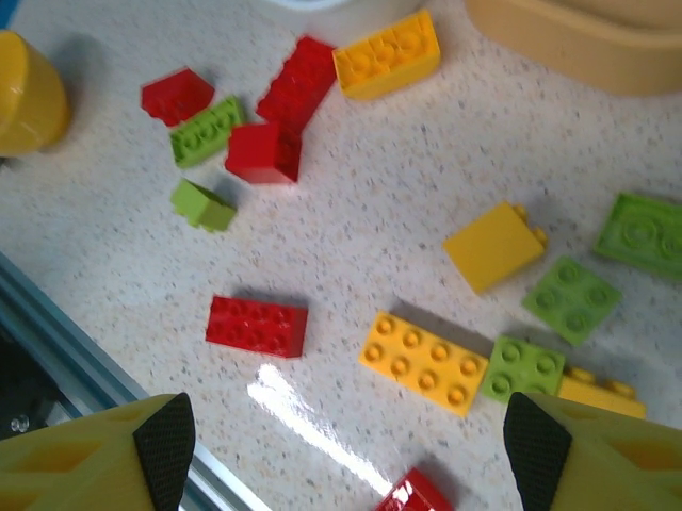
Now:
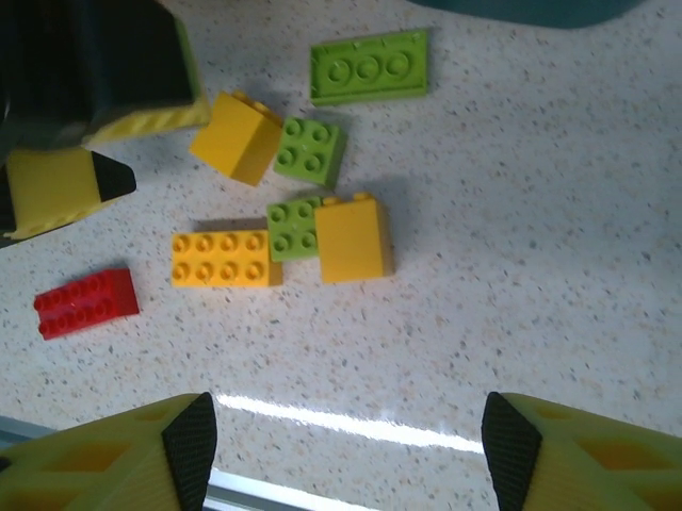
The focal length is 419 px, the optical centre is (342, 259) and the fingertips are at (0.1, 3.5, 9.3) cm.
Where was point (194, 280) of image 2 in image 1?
[384, 369]
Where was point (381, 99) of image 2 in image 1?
[672, 278]
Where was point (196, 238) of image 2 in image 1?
[404, 329]
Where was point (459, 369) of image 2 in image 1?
out of view
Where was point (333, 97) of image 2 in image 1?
[618, 254]
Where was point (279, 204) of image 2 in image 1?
[512, 340]
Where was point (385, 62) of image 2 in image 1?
out of view
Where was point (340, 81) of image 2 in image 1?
[637, 241]
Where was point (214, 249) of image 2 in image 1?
[420, 350]
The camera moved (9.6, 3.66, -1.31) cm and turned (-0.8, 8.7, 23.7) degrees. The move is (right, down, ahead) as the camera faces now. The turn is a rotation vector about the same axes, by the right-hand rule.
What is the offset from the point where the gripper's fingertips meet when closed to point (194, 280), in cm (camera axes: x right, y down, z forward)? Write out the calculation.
Same point in image 1: (384, 369)
Lens distortion: small
With the camera's turn undone = (384, 369) rotated by (0.8, -8.7, -23.7) degrees = (361, 349)
Disparity in x = 361 − 194 = 167 px
Pixels from centre = 361 − 342 = 19 px
Depth = (focal length × move right − pixels from centre × move ahead) / disparity = (419 × 9.6 − 19 × (-1.31)) / 167 = (4022.4 − (-24.89)) / 167 = 4047.29 / 167 = 24.2 cm
Right of the camera = (x − centre x) × depth / focal length = (194 − 342) × 24.2 / 419 = -8.5 cm
Down from the camera = (y − centre y) × depth / focal length = (280 − 259) × 24.2 / 419 = 1.2 cm
From the fingertips = (right, down, depth) − fingertips = (-8.5, 1.2, 24.2) − (0.1, 3.5, 9.3) = (-8.6, -2.3, 14.9) cm
If I closed now, would that point be between the fingertips? no
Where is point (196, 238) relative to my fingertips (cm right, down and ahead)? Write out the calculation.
Same point in image 1: (404, 329)
Lens distortion: small
With the camera's turn undone = (404, 329) rotated by (0.8, -8.7, -23.7) degrees = (363, 305)
Disparity in x = 363 − 196 = 167 px
Pixels from centre = 363 − 342 = 21 px
Depth = (focal length × move right − pixels from centre × move ahead) / disparity = (419 × 9.6 − 21 × (-1.31)) / 167 = (4022.4 − (-27.51)) / 167 = 4049.91 / 167 = 24.3 cm
Right of the camera = (x − centre x) × depth / focal length = (196 − 342) × 24.3 / 419 = -8.5 cm
Down from the camera = (y − centre y) × depth / focal length = (238 − 259) × 24.3 / 419 = -1.2 cm
From the fingertips = (right, down, depth) − fingertips = (-8.5, -1.2, 24.3) − (0.1, 3.5, 9.3) = (-8.6, -4.7, 15.0) cm
If I closed now, would that point be between the fingertips? no
